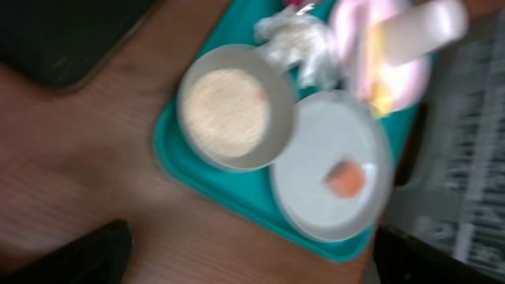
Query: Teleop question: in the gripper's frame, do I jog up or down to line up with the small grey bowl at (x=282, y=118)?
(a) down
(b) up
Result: (a) down
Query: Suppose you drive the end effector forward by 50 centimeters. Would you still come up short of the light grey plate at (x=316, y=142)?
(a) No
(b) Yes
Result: (a) No
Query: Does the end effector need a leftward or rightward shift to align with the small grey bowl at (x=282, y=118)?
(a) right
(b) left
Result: (a) right
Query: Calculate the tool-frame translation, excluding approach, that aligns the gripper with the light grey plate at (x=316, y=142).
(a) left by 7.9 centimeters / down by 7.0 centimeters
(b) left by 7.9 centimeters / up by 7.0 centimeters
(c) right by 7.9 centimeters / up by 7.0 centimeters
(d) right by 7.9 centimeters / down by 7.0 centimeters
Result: (d) right by 7.9 centimeters / down by 7.0 centimeters
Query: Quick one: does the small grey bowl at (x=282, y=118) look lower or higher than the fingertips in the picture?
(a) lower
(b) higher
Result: (b) higher
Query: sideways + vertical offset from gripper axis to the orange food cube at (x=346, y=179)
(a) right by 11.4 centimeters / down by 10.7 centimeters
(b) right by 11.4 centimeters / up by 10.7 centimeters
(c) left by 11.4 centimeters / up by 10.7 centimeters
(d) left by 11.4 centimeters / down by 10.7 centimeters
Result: (a) right by 11.4 centimeters / down by 10.7 centimeters
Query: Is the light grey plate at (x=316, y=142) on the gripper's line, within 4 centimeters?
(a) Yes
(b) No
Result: (b) No
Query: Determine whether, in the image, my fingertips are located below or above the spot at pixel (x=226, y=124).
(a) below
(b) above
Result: (a) below
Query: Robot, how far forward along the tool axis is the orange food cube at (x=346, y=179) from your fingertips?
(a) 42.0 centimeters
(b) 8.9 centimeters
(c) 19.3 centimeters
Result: (c) 19.3 centimeters
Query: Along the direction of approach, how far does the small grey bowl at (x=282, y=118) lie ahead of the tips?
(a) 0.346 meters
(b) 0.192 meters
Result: (b) 0.192 meters
